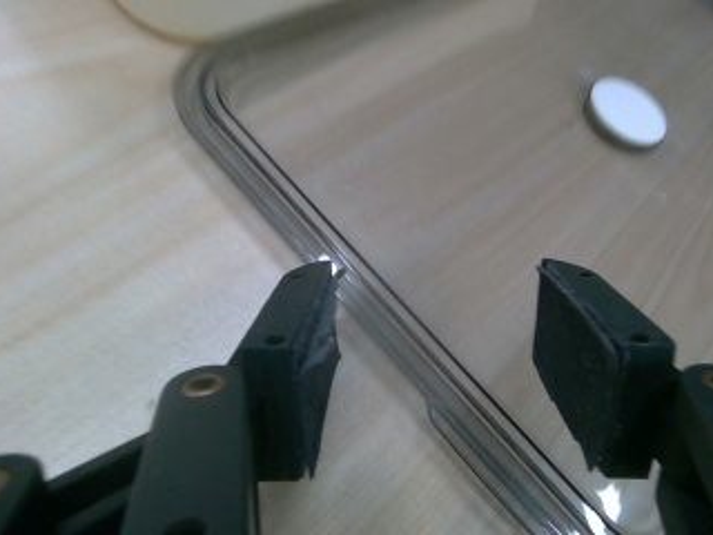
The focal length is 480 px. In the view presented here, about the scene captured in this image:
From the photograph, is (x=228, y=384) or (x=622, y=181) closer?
(x=228, y=384)

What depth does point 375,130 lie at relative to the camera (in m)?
0.164

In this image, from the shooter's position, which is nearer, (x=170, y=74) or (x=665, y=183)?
(x=170, y=74)

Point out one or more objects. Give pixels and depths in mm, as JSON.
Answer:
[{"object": "disc", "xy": [627, 110], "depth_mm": 196}]

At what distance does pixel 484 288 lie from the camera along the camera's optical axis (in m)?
0.145

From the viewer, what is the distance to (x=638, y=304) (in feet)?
0.509

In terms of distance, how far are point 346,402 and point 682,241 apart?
0.143 metres

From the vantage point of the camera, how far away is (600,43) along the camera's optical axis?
221 mm

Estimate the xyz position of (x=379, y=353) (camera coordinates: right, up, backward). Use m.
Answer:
(0.006, -0.023, -0.129)

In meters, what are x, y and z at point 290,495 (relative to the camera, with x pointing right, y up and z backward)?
(-0.015, -0.052, -0.110)

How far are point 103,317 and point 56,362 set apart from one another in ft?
0.044

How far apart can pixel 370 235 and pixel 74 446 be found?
8.9cm

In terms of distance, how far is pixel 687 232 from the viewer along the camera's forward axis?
6.93 inches

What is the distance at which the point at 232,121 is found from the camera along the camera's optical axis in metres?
0.153

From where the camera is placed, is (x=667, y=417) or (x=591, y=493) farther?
(x=591, y=493)

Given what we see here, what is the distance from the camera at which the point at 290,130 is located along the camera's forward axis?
15.6 cm

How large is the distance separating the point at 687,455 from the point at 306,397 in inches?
2.12

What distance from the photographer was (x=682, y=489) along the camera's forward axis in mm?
62
